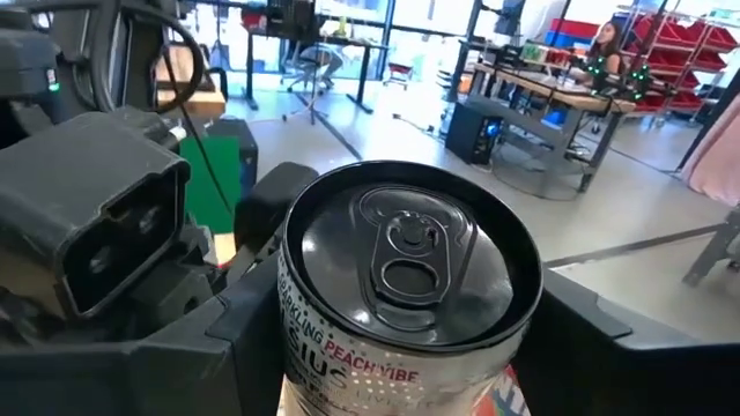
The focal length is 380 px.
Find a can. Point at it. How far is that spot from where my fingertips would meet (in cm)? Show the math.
Where the fingertips would meet: at (404, 267), depth ~ 10.9 cm
Can: at (409, 272), depth ~ 8.1 cm
Ahead = object depth - fingertip depth = 8.1 - 10.9 = -2.8 cm
Right of the fingertips ~ -0.1 cm
Down from the fingertips ~ -0.4 cm
Distance = sqrt(ahead**2 + right**2 + down**2) = sqrt((-2.8)**2 + (-0.1)**2 + (-0.4)**2) = 2.8 cm
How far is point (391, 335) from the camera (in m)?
0.071
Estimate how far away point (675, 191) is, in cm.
375.7
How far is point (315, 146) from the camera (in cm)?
341.0
